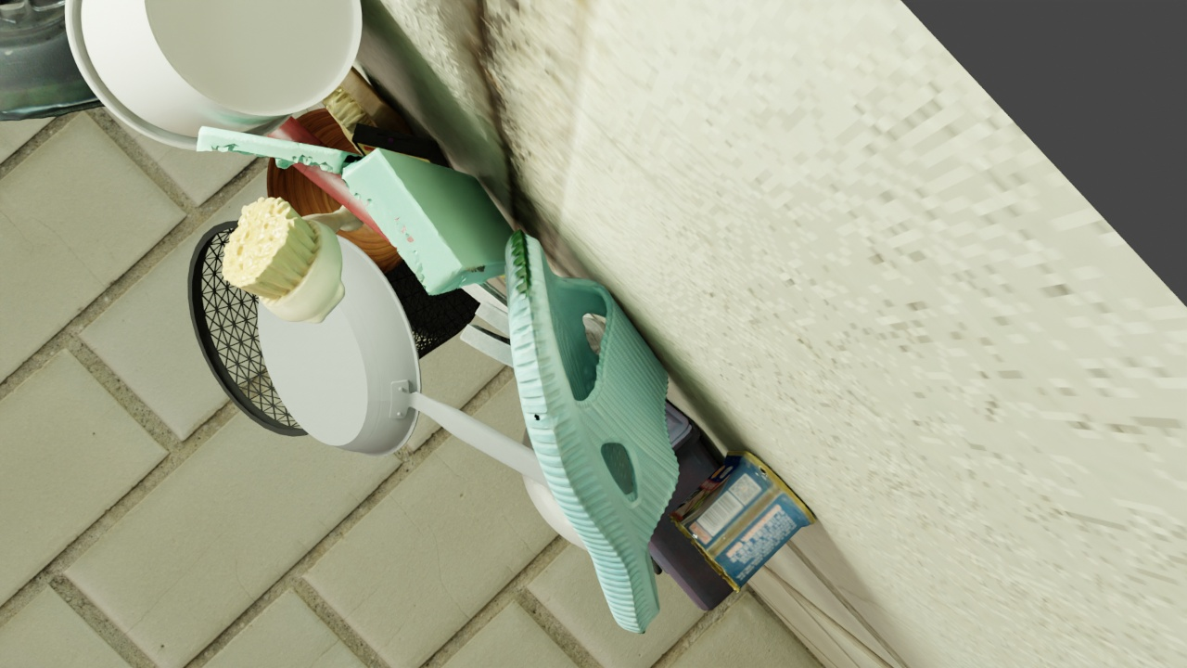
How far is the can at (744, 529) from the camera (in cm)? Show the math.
Edge pixels: (699, 551), (781, 478)
Actual span ~ 6.4 cm
Span in pixels = sqrt((781 - 699)**2 + (551 - 478)**2) = 110 px
Focal length ~ 850 px
Depth = focal length * actual span / span in pixels = 850 * 6.4 / 110 = 49.5 cm
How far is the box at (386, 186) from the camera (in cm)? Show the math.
Edge pixels: (208, 128), (466, 286)
Actual span ~ 16.0 cm
Span in pixels = sqrt((466 - 208)**2 + (286 - 128)**2) = 303 px
Depth = focal length * actual span / span in pixels = 850 * 16.0 / 303 = 44.9 cm
